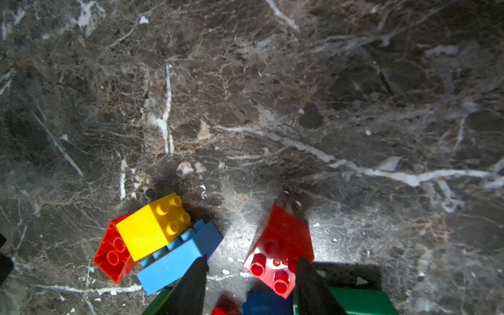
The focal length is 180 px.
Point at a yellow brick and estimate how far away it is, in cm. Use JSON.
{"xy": [155, 225], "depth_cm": 13.2}
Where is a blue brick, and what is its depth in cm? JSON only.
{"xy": [168, 268], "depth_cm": 13.3}
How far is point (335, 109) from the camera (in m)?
0.12
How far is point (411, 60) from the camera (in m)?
0.11
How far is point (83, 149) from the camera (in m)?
0.18
